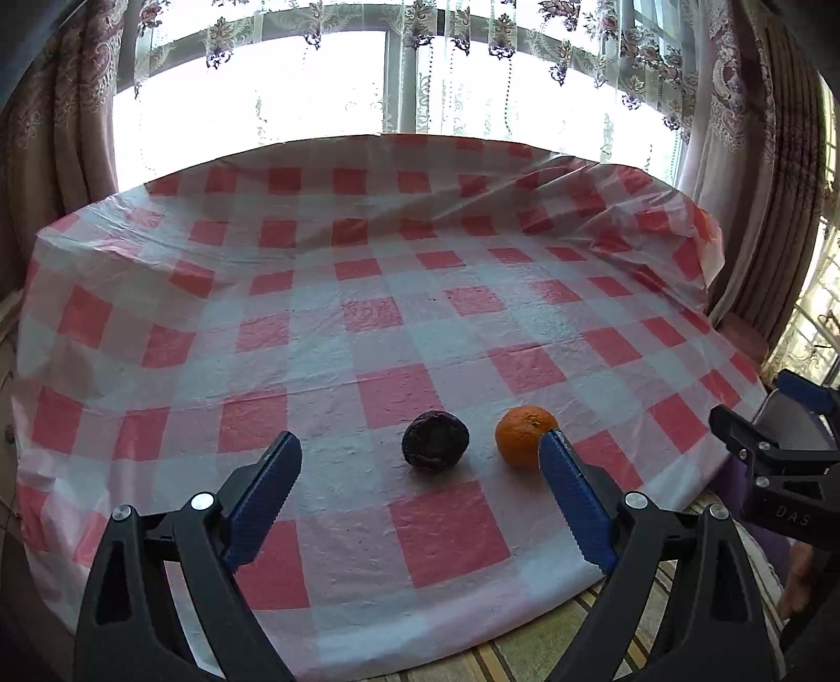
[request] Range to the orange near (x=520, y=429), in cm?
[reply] 18.3
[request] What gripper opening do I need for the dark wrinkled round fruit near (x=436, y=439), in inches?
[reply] 1.5
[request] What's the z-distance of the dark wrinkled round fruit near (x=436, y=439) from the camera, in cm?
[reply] 18.7
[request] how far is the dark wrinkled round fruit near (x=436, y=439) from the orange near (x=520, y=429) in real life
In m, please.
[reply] 0.051
